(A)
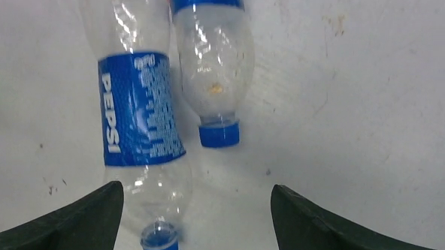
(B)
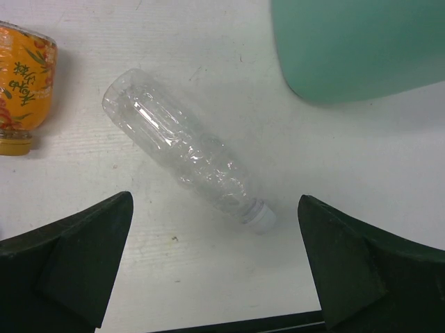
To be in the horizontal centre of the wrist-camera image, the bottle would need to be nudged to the right.
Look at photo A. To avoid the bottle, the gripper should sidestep right.
